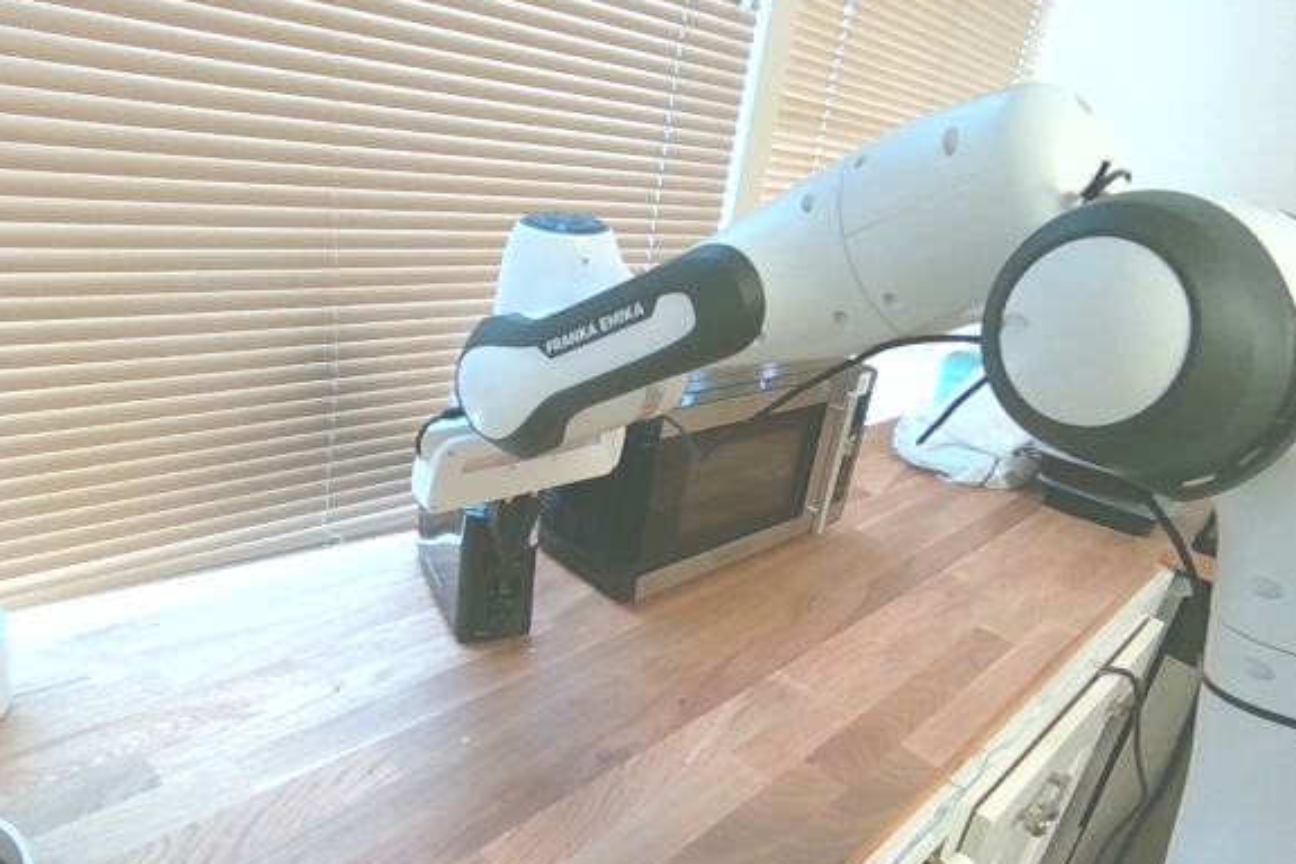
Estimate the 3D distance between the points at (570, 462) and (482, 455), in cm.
9.5
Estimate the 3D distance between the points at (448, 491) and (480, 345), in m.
0.20
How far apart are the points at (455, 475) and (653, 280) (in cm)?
31.7
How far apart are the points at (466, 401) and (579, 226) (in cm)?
16.7
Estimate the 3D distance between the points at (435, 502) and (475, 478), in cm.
4.0
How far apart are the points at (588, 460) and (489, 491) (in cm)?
10.3
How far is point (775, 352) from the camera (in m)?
0.50
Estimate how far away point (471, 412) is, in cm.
61.2
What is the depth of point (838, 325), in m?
0.48
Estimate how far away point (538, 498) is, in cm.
84.4
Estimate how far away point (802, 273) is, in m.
0.47
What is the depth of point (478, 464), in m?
0.77
